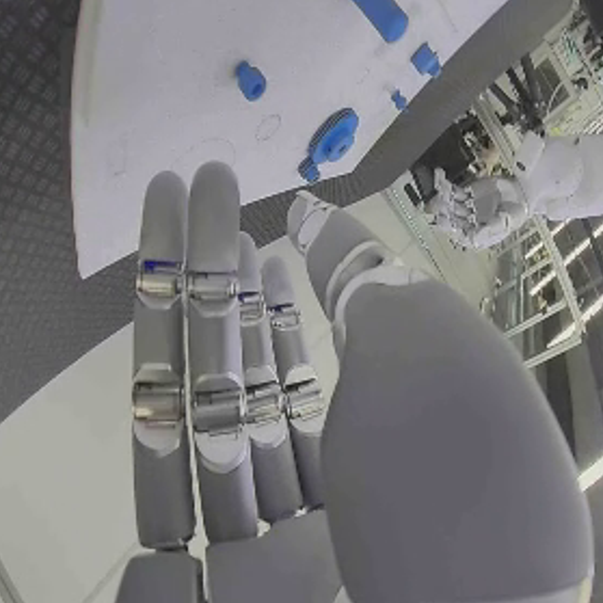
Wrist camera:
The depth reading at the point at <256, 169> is 27.7cm.
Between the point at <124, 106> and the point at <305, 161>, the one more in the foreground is the point at <124, 106>.
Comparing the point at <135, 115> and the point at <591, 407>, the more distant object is the point at <591, 407>.
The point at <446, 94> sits 42.9cm from the camera.
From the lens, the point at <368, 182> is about 63.2cm away.
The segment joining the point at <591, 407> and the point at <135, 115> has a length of 282.3cm.
